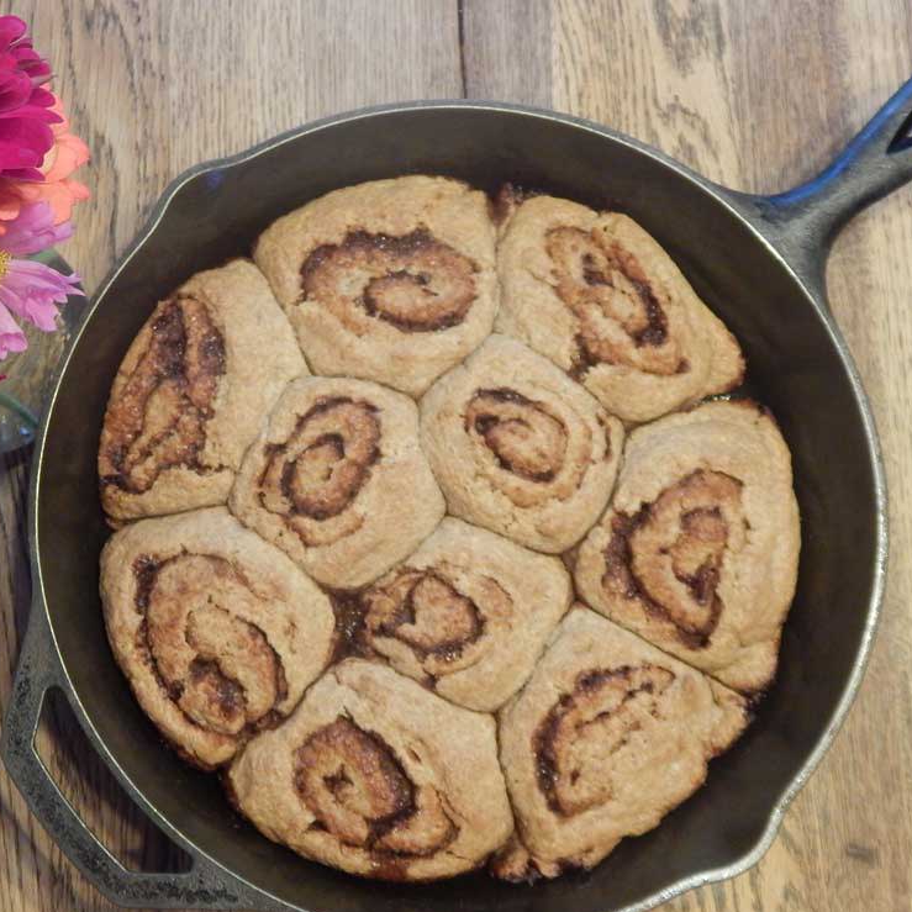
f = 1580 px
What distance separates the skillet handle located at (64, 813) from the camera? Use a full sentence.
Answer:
From where the picture was taken, the skillet handle located at (64, 813) is about 561 mm away.
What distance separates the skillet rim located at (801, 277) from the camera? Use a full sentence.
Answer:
From where the picture was taken, the skillet rim located at (801, 277) is about 567 mm away.
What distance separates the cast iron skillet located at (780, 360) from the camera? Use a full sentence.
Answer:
From where the picture was taken, the cast iron skillet located at (780, 360) is about 602 mm away.
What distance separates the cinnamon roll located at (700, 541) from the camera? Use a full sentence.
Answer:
From where the picture was taken, the cinnamon roll located at (700, 541) is about 576 mm away.
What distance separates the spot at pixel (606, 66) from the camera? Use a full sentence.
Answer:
From where the picture was taken, the spot at pixel (606, 66) is about 642 mm away.
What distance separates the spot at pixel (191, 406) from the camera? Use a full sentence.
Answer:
From where the picture was taken, the spot at pixel (191, 406) is about 592 mm away.
